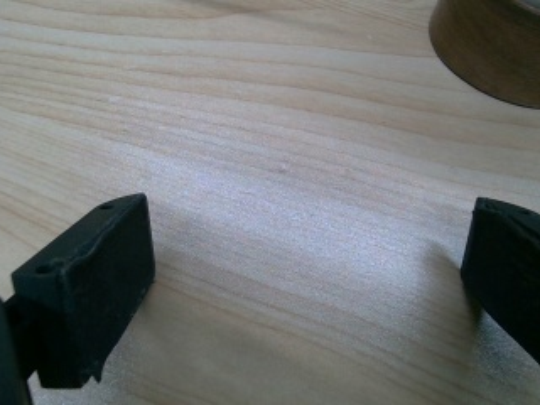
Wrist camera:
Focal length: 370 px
Guess how far the point at (426, 176) is from the lens. Roughly is fine.
around 11 centimeters
Depth estimate for the point at (507, 237), please. Roughly is fine.
around 7 centimeters
How much is the distance from the point at (316, 29) to the point at (466, 226)? Roughly is fine.
around 9 centimeters
Work out which of the point at (493, 382) and the point at (316, 29) is closer to the camera.
the point at (493, 382)
Please report the distance between the lens and the point at (130, 358). Roughly is fine.
around 9 centimeters
